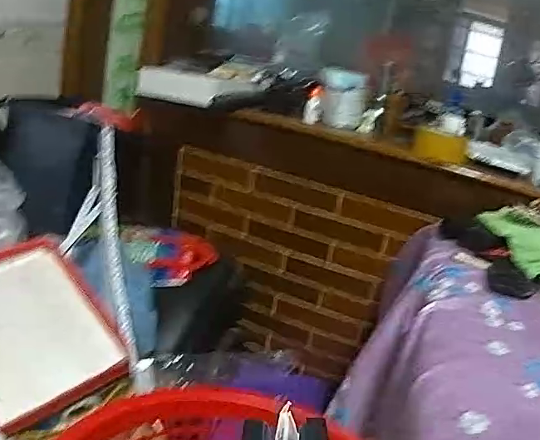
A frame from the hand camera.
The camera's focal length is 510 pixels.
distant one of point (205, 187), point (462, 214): point (205, 187)
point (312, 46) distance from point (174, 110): 35.1 cm
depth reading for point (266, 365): 84.5 cm
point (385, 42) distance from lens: 108.4 cm
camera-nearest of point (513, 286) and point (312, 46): point (513, 286)
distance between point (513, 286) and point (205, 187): 73.7 cm
